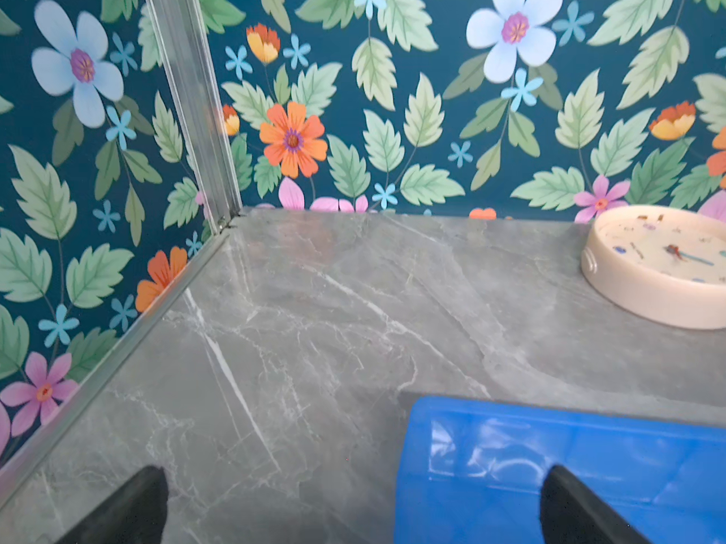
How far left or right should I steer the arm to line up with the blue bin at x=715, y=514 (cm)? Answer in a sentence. To be in line with the blue bin at x=715, y=514, the fingertips should slide 18.1 cm to the right.
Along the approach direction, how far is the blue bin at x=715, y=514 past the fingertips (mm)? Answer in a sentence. Only counting the approach direction, the blue bin at x=715, y=514 is forward of the fingertip plane by 54 mm.
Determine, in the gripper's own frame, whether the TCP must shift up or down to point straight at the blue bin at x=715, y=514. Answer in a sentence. In the gripper's frame, pointing straight at the blue bin at x=715, y=514 requires the gripper to move down.
